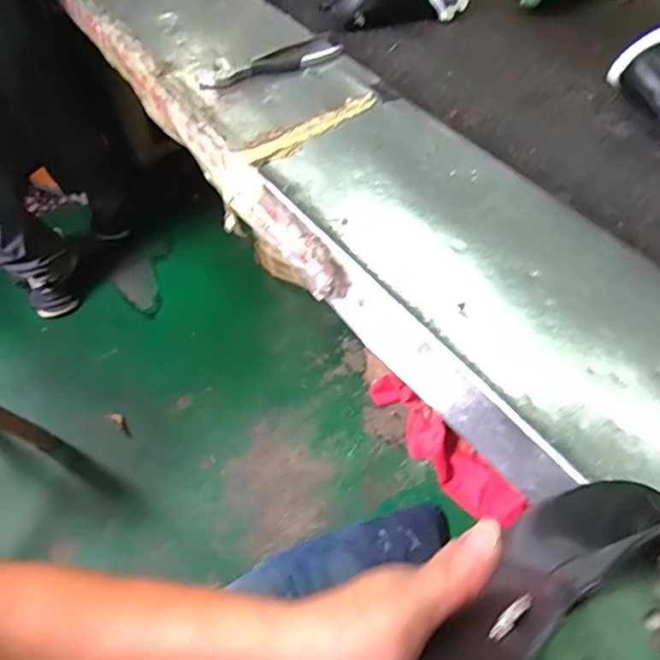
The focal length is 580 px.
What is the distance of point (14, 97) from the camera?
112.1 cm

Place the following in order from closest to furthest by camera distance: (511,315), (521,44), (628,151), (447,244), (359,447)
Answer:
(511,315)
(447,244)
(628,151)
(521,44)
(359,447)

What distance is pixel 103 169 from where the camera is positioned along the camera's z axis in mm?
1541

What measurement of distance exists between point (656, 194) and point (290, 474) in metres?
0.784

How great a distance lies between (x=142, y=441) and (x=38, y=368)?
29.7 centimetres

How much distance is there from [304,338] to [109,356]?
1.432 feet

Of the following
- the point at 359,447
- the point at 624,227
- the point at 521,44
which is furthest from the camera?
the point at 359,447

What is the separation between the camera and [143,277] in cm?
138.9

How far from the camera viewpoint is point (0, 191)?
111.2cm

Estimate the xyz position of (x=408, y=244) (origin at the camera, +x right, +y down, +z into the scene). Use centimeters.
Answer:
(7.6, -8.3, 56.3)

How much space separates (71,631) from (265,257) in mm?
1095

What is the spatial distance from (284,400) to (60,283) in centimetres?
58.8

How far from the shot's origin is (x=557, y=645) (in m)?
0.208

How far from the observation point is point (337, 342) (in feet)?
4.243

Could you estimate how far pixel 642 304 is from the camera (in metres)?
0.505

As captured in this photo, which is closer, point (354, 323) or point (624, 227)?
point (354, 323)

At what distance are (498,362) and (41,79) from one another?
109.8 centimetres

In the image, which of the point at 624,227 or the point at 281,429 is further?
the point at 281,429

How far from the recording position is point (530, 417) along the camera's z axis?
444mm

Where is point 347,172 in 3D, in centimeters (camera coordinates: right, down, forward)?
(1.9, -17.3, 63.1)

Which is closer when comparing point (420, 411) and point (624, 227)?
point (624, 227)

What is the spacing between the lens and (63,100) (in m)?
1.239

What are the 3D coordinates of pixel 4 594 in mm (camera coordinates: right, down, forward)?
(-178, 145, 315)
